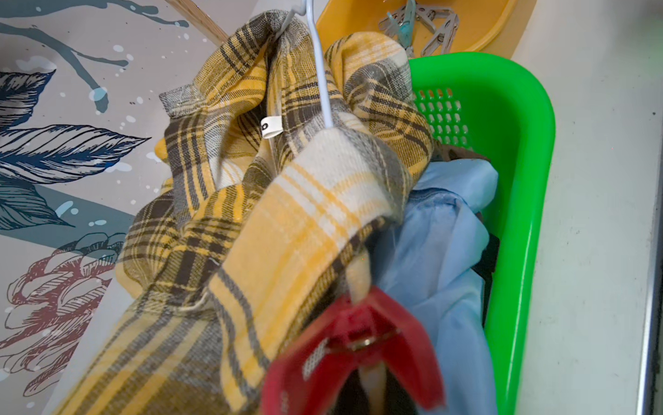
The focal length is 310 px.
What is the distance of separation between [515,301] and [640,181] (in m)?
0.156

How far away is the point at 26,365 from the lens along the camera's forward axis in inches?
23.34

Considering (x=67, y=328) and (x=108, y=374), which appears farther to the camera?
(x=67, y=328)

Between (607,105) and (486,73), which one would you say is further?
(607,105)

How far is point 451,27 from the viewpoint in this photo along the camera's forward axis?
32.1cm

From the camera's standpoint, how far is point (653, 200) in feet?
0.611

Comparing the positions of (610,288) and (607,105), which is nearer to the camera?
(610,288)

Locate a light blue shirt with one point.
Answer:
[439,252]

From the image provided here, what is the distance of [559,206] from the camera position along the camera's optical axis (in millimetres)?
218

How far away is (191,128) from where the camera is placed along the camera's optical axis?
0.689 feet

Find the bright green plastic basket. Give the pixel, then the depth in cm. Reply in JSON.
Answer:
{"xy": [530, 145], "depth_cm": 15.2}

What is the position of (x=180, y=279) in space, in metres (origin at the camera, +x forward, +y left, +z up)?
(0.138, 0.060, -0.027)

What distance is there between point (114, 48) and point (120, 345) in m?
0.668

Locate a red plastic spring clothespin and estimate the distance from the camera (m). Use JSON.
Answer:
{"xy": [352, 348], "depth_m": 0.082}

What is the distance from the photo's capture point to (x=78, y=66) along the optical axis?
0.576 m

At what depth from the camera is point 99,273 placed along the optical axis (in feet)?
2.090

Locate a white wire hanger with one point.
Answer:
(317,58)

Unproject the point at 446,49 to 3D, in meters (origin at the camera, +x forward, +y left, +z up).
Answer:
(0.322, -0.127, 0.162)

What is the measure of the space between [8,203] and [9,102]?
14.6cm

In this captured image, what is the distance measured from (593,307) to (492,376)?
0.129 metres

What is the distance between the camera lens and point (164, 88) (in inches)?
26.13

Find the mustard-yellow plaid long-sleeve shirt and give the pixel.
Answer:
(260, 213)
